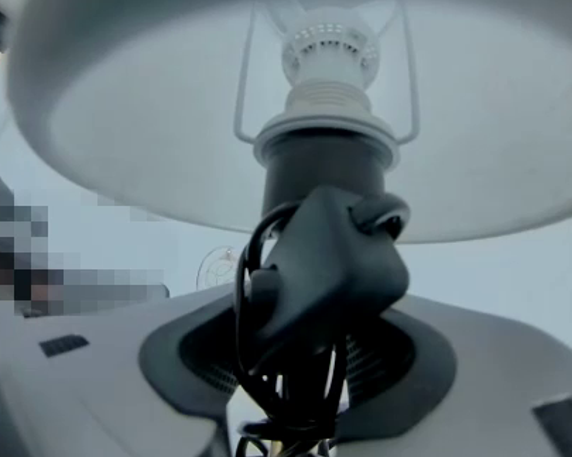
Query: Which one is less deep in the scene, the surface at x=174, y=264 or the surface at x=455, y=278? Answer in a sentence.
Result: I'd say the surface at x=455, y=278.
Query: what is distance between the surface at x=175, y=289 and the surface at x=174, y=264
Answer in a sentence.
Result: My estimate is 9.3 centimetres.
Query: Can you see whether the surface at x=422, y=289 or the surface at x=175, y=284 is farther from the camera? Answer in a sentence.
Result: The surface at x=175, y=284 lies farther out.
Query: 43 centimetres — is the surface at x=175, y=289 closer than that to the camera?
Result: Nope.
